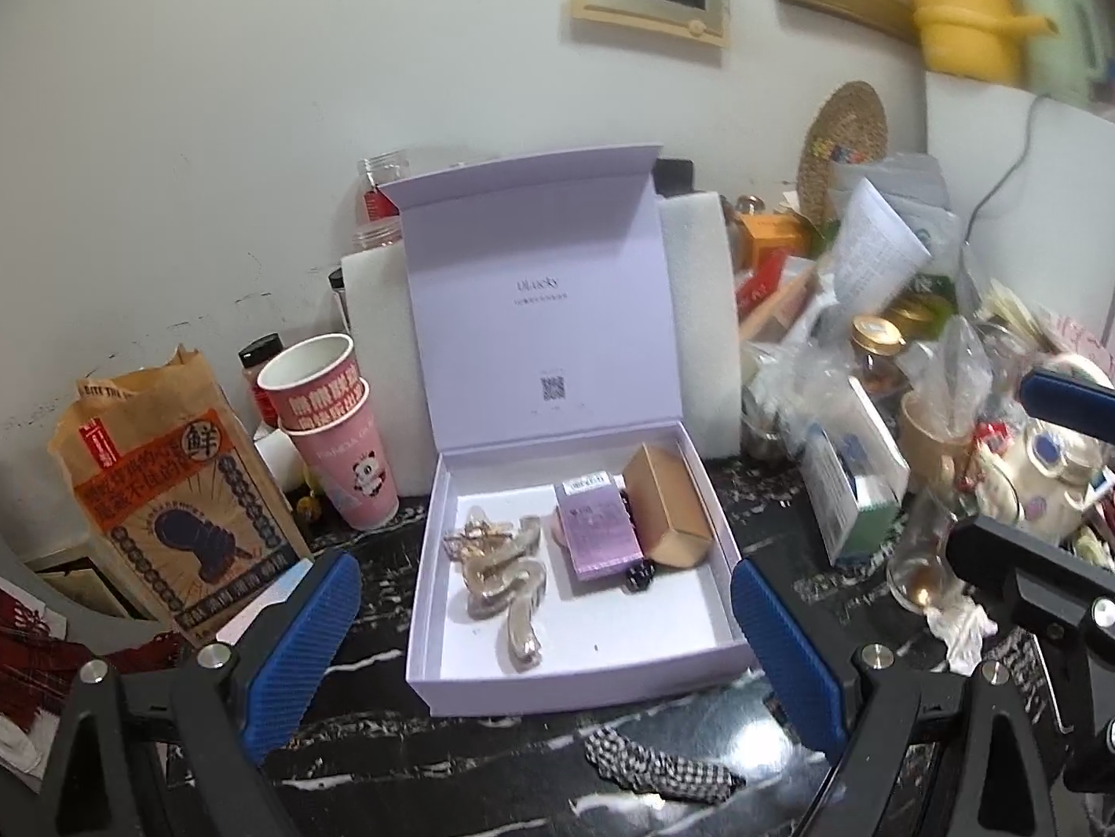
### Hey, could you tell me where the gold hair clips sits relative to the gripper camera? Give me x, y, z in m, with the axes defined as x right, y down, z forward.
(-0.030, 0.117, 0.338)

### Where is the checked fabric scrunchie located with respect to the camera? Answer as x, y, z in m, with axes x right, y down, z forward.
(0.068, 0.201, 0.224)

